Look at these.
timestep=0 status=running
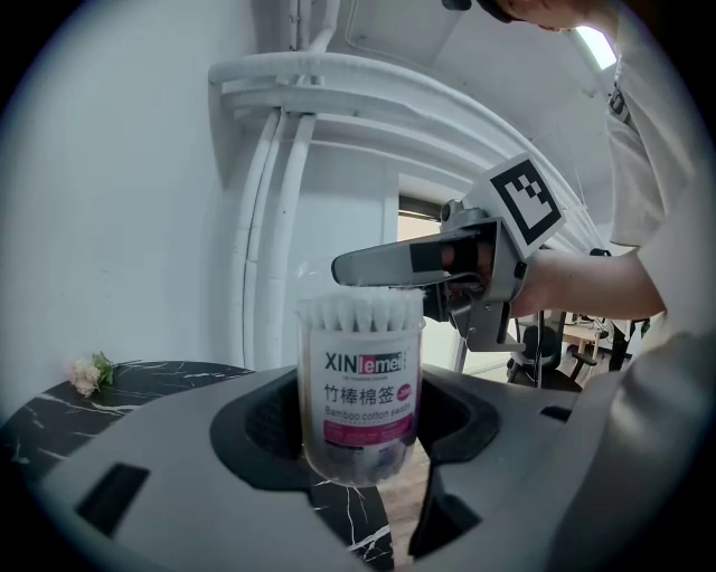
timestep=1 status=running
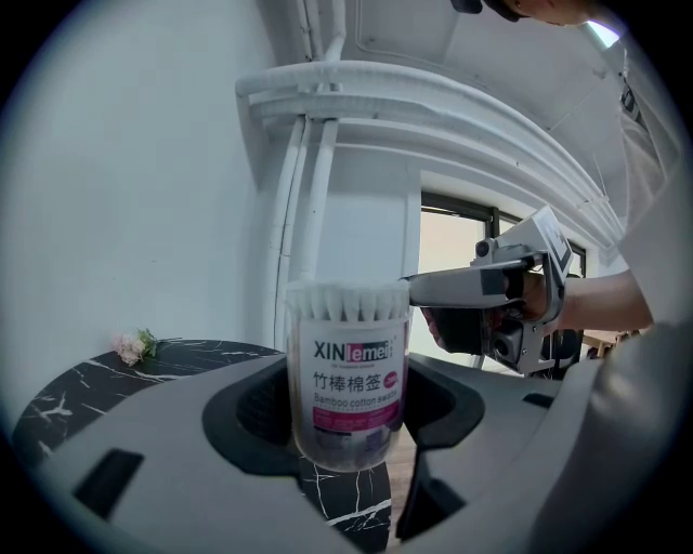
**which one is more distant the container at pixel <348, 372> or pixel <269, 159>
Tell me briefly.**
It's pixel <269, 159>.

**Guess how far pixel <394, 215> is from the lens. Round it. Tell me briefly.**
Its depth is about 106 centimetres.

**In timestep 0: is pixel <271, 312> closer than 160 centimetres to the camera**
yes

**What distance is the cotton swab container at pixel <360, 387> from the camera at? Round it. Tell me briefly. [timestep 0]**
5 centimetres, roughly.

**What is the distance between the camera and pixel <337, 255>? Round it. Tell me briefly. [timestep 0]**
It's 104 centimetres away.

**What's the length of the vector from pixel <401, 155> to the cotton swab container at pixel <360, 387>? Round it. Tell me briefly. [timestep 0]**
Roughly 148 centimetres.

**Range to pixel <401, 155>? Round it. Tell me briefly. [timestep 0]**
The depth is 108 centimetres.

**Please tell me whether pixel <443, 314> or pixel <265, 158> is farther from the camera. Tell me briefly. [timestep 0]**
Pixel <265, 158> is further.

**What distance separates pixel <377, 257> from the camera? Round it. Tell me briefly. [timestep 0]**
Around 11 centimetres.

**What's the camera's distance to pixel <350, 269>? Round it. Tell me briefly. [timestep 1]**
It's roughly 108 centimetres from the lens.

